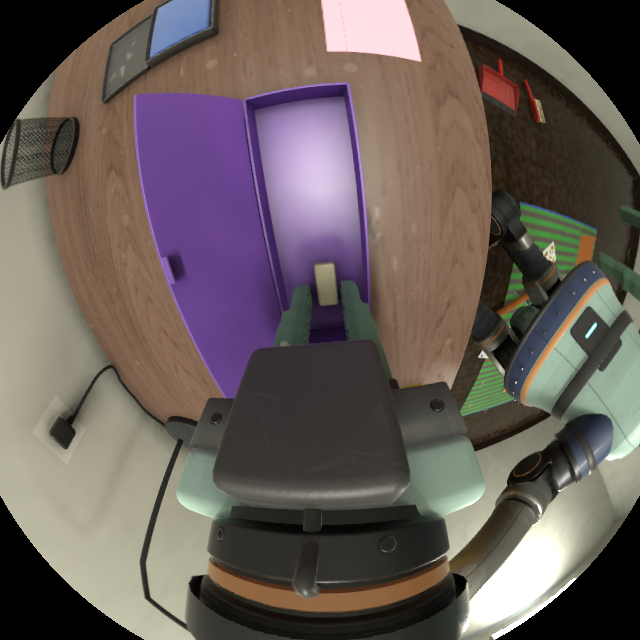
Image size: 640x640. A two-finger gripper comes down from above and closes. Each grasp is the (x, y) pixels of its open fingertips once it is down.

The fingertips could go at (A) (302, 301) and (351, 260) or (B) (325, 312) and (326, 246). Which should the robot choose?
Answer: B

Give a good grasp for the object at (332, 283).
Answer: [[303, 283], [349, 279]]

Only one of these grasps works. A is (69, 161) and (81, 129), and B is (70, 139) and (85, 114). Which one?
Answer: B

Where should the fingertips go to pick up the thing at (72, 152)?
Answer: [[67, 148], [85, 135]]

